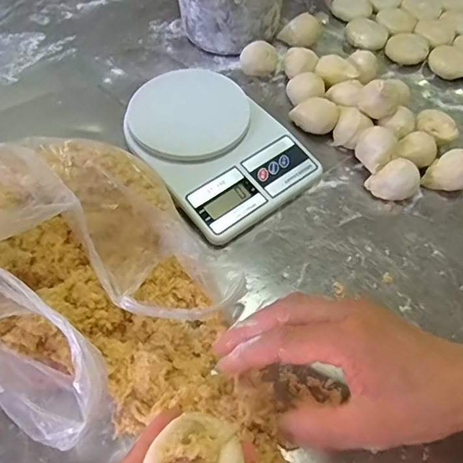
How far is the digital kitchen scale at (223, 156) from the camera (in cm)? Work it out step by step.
Edge pixels: (156, 76), (272, 212)
True span ≈ 20.0 cm
Span in pixels = sqrt((272 - 156)^2 + (212 - 76)^2) = 179 px
Focal length ≈ 450 px
Depth = focal length * true span / span in pixels = 450 * 20.0 / 179 = 50.3 cm
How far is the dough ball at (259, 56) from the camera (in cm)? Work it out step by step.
Edge pixels: (239, 58), (278, 58)
True span ≈ 5.0 cm
Span in pixels = 278 - 239 = 39 px
Depth = focal length * true span / span in pixels = 450 * 5.0 / 39 = 57.7 cm
